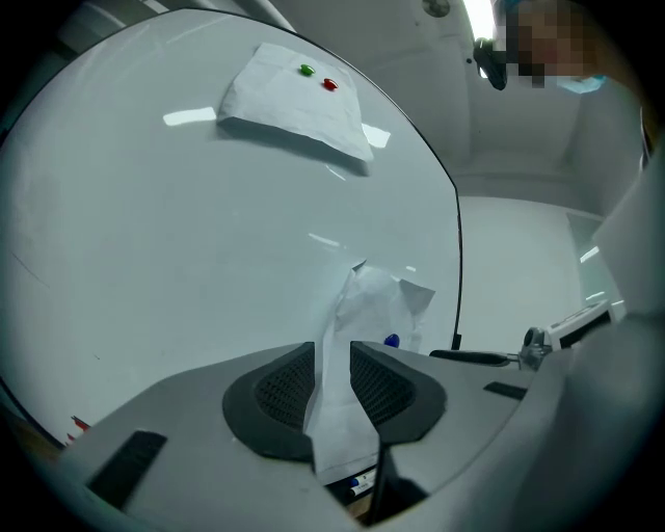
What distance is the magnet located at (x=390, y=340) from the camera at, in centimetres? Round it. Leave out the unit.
19

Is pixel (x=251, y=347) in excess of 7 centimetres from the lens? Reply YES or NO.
YES

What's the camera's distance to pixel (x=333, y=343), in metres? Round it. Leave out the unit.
0.15

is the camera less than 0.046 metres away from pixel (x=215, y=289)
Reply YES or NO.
NO

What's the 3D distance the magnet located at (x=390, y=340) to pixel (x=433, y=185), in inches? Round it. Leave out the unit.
16

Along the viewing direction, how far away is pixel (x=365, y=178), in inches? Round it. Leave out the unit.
8

